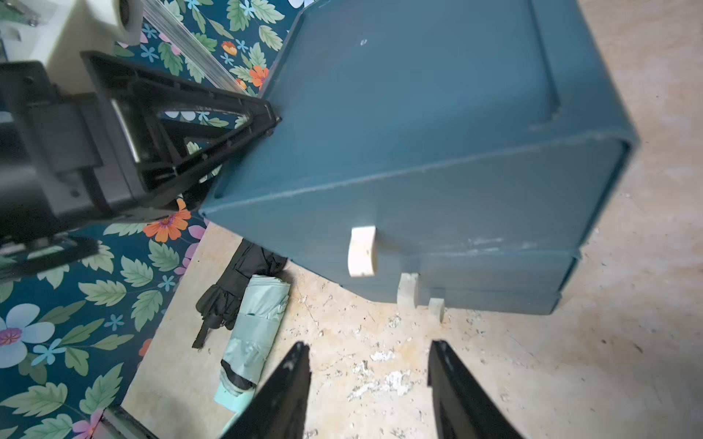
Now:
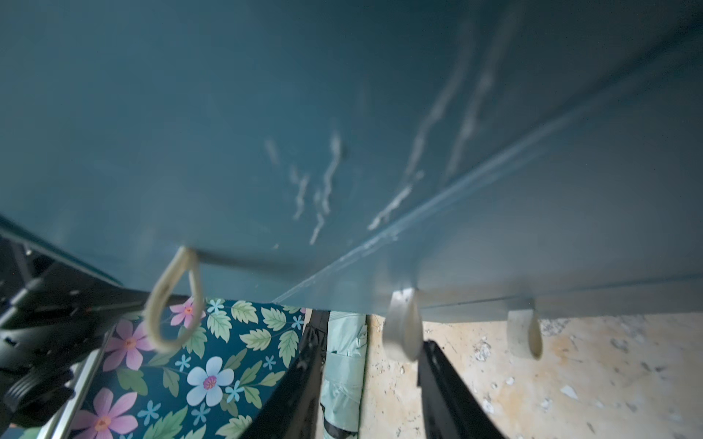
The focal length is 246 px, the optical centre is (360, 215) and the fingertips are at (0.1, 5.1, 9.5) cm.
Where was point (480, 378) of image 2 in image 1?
[390, 337]
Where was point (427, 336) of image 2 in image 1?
[351, 309]
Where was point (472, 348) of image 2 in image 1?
[388, 319]
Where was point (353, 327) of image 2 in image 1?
[277, 295]
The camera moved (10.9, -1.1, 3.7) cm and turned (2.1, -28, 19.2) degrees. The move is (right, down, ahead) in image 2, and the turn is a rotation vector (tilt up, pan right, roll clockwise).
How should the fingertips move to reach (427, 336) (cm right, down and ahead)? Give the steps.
In image 1: (351, 309)
Lens distortion: small
Corrected for the turn = (351, 309) rotated by (-2.1, 28, -19.2) degrees = (519, 309)
Parallax in x = 519 − 427 = 92 px
Pixels from centre = 519 − 360 = 159 px
Depth = (focal length × move right − pixels from centre × move ahead) ÷ parallax = (246 × 10.9 − 159 × 3.7) ÷ 92 = (2681.4 − 588.3) ÷ 92 = 2093.1 ÷ 92 = 22.8 cm
Right of the camera ≈ 6.2 cm
Down from the camera ≈ 10.5 cm
Offset = (right, down, depth) − fingertips = (6.2, 10.5, 22.8) − (0.1, 5.1, 9.5) = (6.1, 5.4, 13.3) cm
Between the fingers? no
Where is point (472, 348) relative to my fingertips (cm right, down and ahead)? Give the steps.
In image 1: (388, 319)
Lens distortion: small
Corrected for the turn = (388, 319) rotated by (-2.1, 28, -19.2) degrees = (577, 315)
Parallax in x = 577 − 472 = 105 px
Pixels from centre = 577 − 360 = 217 px
Depth = (focal length × move right − pixels from centre × move ahead) ÷ parallax = (246 × 10.9 − 217 × 3.7) ÷ 105 = (2681.4 − 802.9) ÷ 105 = 1878.5 ÷ 105 = 17.9 cm
Right of the camera ≈ 8.2 cm
Down from the camera ≈ 9.1 cm
Offset = (right, down, depth) − fingertips = (8.2, 9.1, 17.9) − (0.1, 5.1, 9.5) = (8.1, 4.0, 8.4) cm
Between the fingers? no
